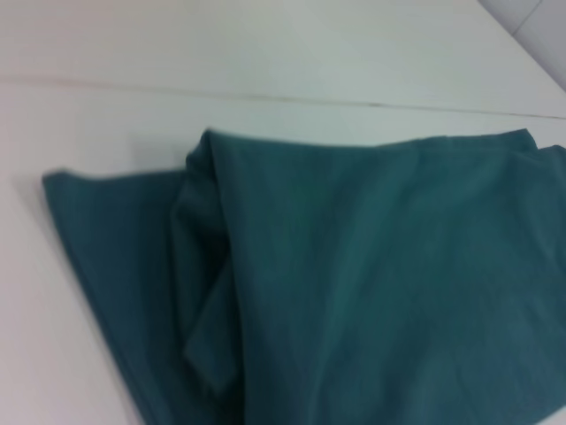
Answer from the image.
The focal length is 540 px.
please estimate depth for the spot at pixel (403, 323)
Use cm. 32.6 cm
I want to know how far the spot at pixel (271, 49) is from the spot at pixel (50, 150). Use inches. 10.0 in
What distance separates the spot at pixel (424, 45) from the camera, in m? 0.673 m
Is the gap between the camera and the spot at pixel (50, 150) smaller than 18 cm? no
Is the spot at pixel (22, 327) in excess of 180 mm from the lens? yes
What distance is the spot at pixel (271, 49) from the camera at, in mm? 490 mm
